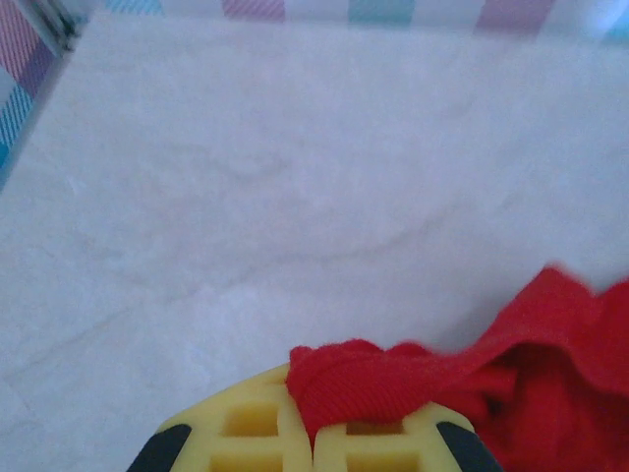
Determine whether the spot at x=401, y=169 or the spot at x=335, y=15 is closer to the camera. Going with the spot at x=401, y=169.
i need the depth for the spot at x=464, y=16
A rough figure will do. Maybe 0.51 m.
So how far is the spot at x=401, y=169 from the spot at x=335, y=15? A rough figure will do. approx 0.25 m
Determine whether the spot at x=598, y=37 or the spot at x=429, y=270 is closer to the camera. I'd say the spot at x=429, y=270.
